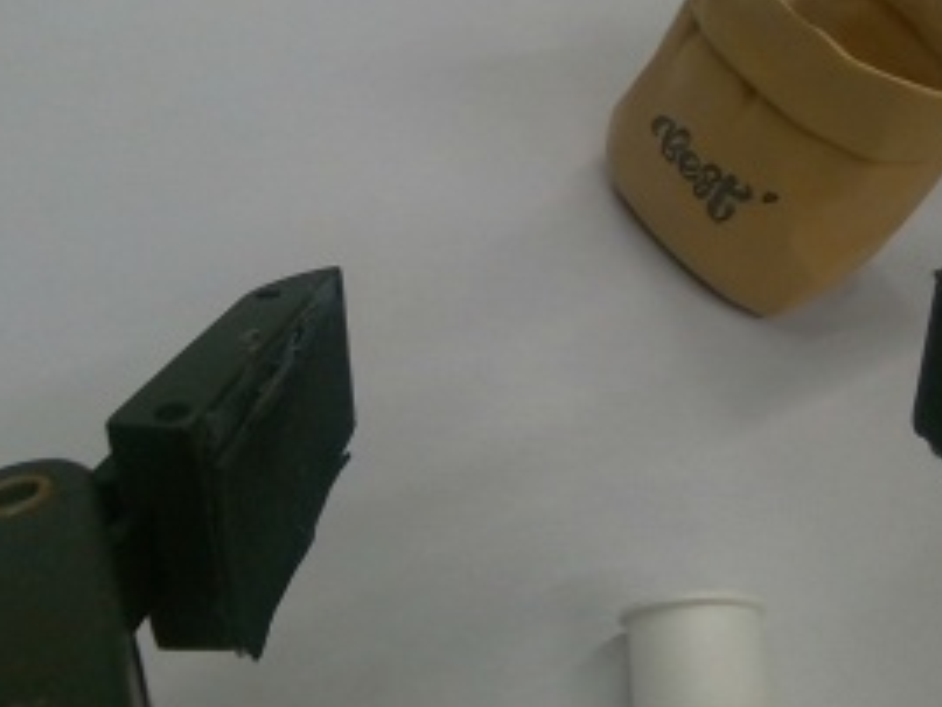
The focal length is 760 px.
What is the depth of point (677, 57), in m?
0.185
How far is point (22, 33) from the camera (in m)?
0.210
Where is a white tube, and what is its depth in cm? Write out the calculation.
Location: (691, 649)
Endpoints: (629, 667), (765, 654)
Apparent size = √((765 − 629)² + (667 − 654)²) = 137 px
True size ≈ 2.4 cm
Distance = focal length × true size ÷ apparent size = 760 × 2.4 ÷ 137 = 13.3 cm
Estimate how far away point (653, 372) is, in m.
0.189
